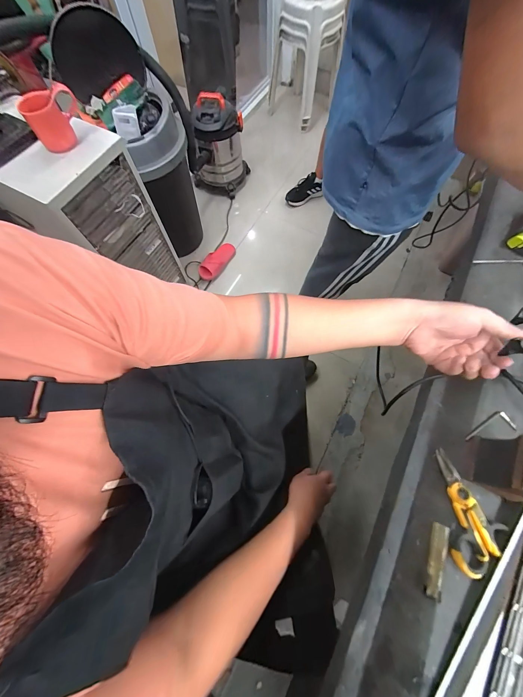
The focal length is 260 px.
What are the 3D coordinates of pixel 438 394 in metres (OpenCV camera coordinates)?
(0.275, 0.072, 0.404)

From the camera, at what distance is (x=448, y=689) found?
283 millimetres

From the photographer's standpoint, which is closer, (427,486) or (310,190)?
(427,486)

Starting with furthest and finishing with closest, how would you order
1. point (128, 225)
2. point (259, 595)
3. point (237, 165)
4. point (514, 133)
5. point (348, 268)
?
point (237, 165), point (128, 225), point (348, 268), point (259, 595), point (514, 133)

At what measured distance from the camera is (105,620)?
0.205m

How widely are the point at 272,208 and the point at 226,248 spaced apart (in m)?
0.395

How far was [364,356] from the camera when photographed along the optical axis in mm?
1202

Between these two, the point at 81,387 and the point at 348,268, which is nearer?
the point at 81,387

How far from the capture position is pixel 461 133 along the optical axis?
1.019ft

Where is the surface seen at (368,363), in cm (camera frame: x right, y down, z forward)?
(48.9, 6.9, 118.2)

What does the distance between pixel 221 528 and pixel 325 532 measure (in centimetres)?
61.9

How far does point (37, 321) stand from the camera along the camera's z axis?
7.04 inches

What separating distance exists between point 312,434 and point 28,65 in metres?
1.840

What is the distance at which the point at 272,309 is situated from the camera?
37.2 centimetres

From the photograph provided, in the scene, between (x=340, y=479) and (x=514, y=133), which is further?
(x=340, y=479)

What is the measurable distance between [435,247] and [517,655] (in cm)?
152.6

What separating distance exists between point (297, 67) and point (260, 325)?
88.21 inches

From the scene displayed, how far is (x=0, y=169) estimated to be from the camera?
679 millimetres

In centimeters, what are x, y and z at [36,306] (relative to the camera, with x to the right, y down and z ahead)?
(-15.5, -2.9, 18.0)

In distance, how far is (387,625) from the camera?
1.004ft

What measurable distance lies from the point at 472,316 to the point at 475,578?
0.316 meters

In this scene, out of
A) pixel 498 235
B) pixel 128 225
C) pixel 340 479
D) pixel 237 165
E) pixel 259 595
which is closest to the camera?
pixel 259 595

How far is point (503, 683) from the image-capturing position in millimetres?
223
